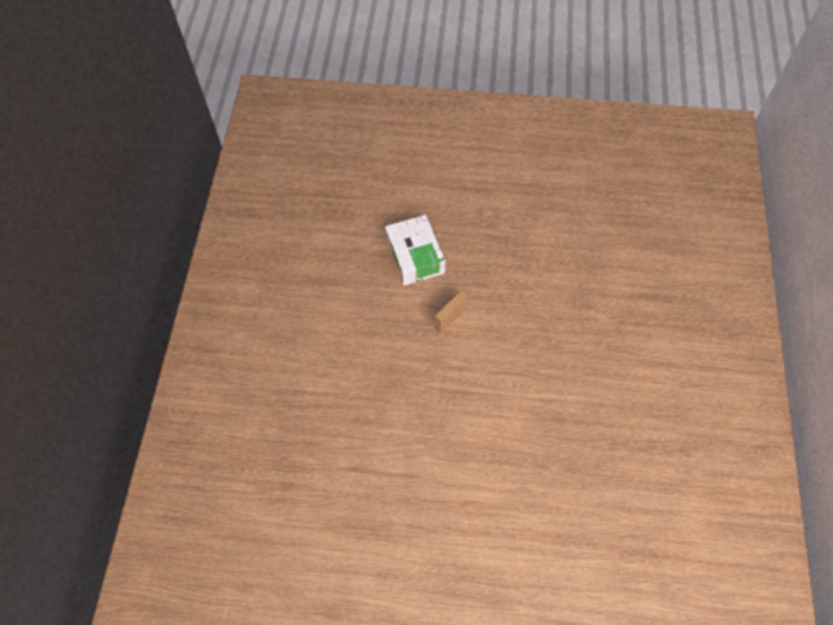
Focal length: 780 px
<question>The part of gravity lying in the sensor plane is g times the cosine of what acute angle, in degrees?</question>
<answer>63 degrees.</answer>
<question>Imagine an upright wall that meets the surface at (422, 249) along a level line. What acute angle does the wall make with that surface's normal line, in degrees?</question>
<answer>0 degrees.</answer>
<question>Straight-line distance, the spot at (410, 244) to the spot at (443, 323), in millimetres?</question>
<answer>139 millimetres.</answer>
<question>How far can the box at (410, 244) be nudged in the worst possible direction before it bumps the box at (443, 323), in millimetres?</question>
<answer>60 millimetres.</answer>
